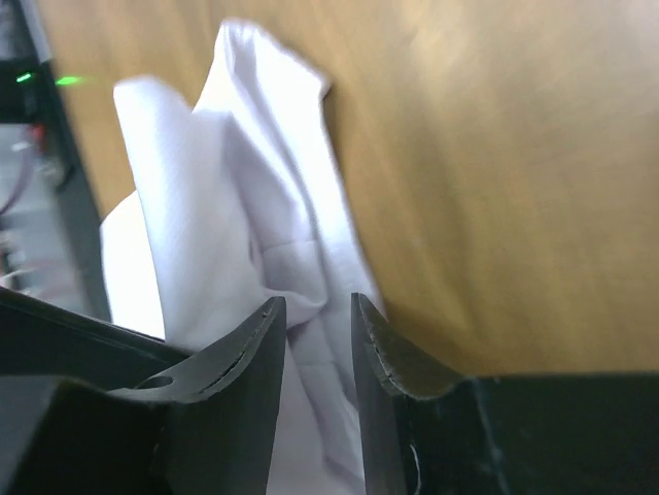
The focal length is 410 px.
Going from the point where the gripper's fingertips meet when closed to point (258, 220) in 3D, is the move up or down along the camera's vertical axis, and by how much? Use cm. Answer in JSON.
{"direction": "up", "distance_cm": 3.2}

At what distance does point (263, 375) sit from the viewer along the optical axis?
10.0 centimetres

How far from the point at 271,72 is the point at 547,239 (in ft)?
0.381

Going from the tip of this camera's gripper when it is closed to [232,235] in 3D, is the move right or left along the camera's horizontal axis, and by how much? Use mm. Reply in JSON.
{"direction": "left", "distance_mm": 32}

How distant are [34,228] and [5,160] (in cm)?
10.3

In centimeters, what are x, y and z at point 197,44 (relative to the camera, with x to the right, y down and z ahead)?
(-6.6, -10.1, 19.9)

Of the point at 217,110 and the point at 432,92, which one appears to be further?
the point at 217,110

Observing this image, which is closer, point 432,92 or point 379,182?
point 432,92

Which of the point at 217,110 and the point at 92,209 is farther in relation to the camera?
the point at 92,209

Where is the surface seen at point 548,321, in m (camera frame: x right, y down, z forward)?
(0.060, 0.020, 0.112)

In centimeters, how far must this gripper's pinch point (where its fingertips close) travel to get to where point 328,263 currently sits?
1.8

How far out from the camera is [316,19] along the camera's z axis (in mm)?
145

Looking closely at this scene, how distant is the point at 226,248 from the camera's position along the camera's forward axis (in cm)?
15.0

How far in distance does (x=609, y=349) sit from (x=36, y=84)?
0.502 meters

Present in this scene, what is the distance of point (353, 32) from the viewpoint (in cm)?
13.5

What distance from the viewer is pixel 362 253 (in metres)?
0.154

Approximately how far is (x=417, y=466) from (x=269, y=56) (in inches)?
5.96

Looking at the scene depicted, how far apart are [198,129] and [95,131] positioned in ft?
0.750

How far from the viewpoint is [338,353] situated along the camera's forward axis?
0.166 metres

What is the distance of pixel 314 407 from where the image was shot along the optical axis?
16.8 cm

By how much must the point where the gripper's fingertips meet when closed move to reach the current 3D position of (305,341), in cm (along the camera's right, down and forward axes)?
(-0.6, 1.8, 1.9)

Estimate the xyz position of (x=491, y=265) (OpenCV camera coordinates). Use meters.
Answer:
(0.047, 0.004, 0.120)

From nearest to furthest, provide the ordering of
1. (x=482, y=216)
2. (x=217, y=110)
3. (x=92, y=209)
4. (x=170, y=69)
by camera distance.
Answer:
(x=482, y=216), (x=217, y=110), (x=170, y=69), (x=92, y=209)

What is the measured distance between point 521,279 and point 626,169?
0.038 meters

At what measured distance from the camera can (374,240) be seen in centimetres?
14.9

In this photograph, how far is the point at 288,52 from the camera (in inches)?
6.13

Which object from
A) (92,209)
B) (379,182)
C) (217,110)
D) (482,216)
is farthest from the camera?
(92,209)
